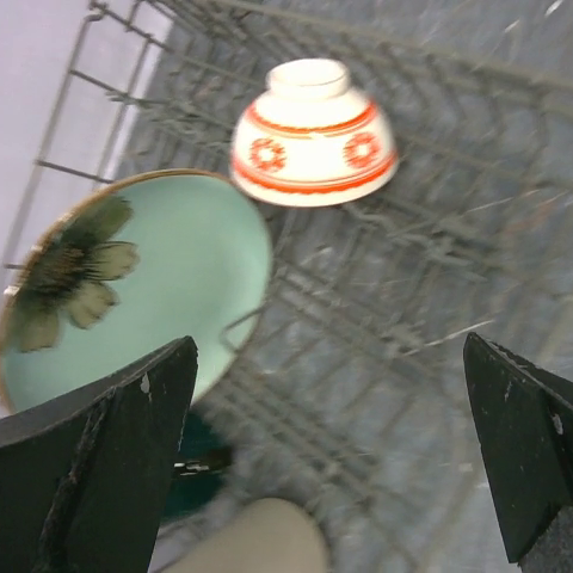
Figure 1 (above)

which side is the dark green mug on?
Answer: left
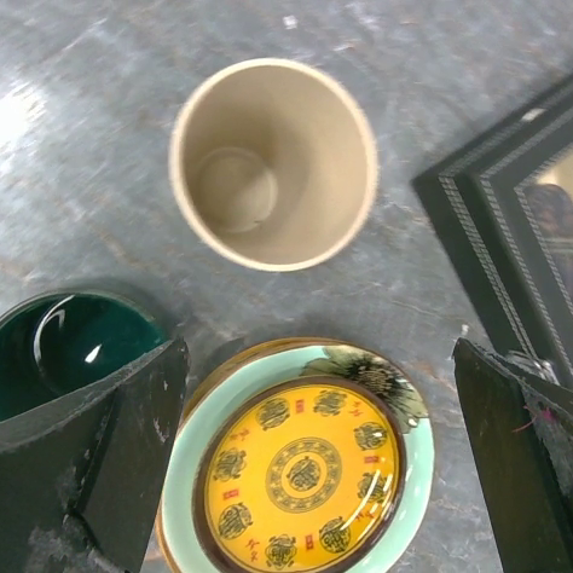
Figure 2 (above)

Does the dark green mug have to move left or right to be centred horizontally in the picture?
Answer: right
